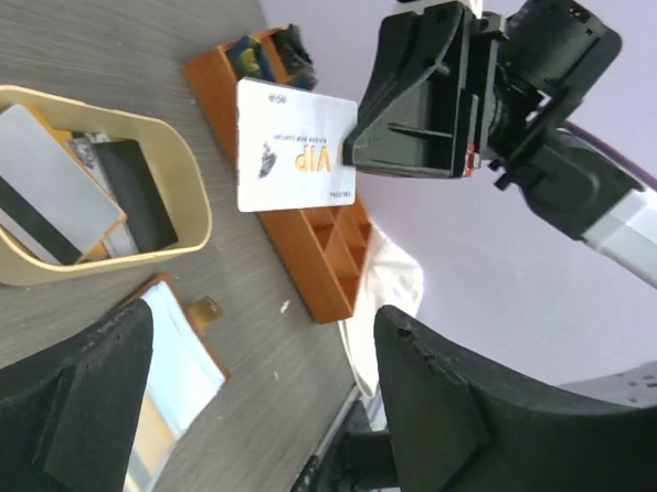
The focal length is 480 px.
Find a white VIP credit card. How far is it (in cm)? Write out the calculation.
Location: (297, 124)
Endpoints: (297, 89), (297, 207)
Size in pixels = 207 - 89 = 118 px
Physical size ≈ 5.3 cm
Distance from the camera = focal length * physical size / size in pixels = 480 * 5.3 / 118 = 21.6 cm
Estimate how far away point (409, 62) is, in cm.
27.6
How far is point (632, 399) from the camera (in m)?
0.412
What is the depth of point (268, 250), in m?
0.555
